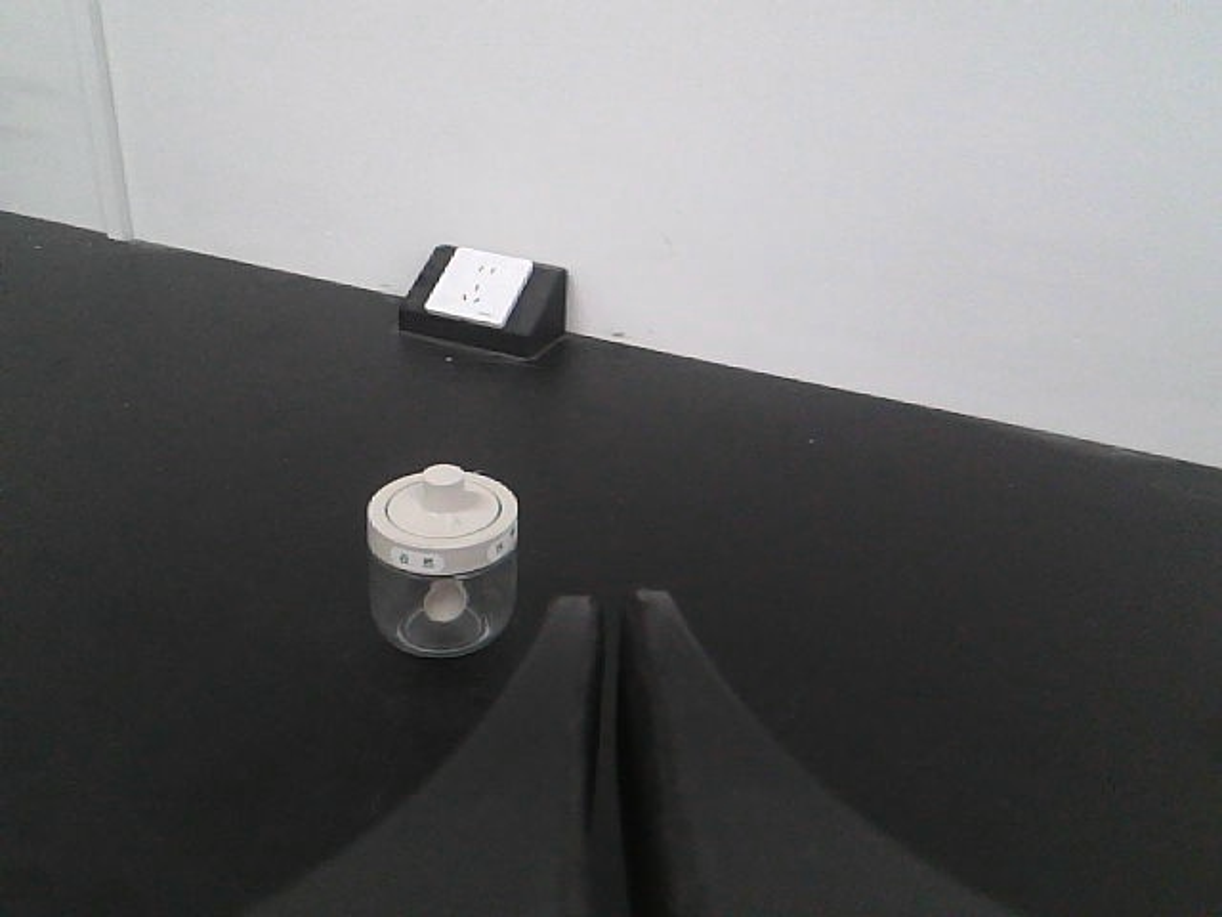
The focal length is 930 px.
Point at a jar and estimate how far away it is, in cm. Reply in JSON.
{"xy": [443, 524], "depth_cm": 48.9}
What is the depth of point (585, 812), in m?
0.076
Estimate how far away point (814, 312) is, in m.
0.879
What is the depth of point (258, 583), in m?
0.566
